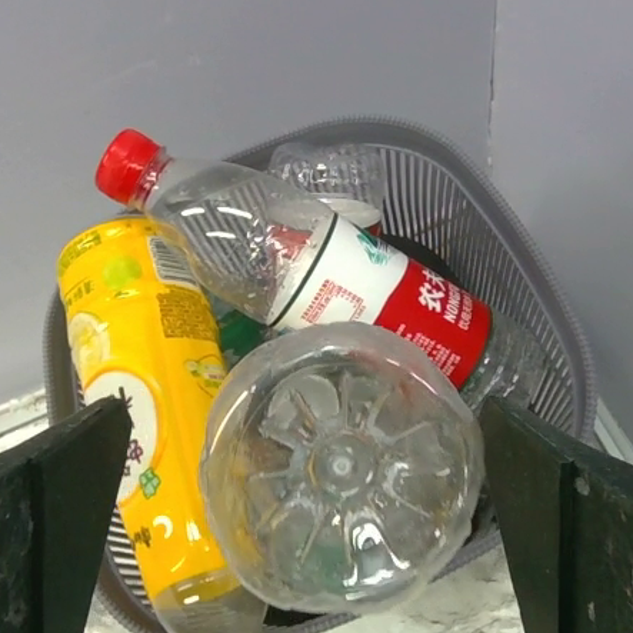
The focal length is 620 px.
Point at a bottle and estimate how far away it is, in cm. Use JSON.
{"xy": [285, 259], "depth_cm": 27.5}
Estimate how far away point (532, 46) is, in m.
0.444
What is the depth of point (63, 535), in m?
0.110
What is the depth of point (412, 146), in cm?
34.5
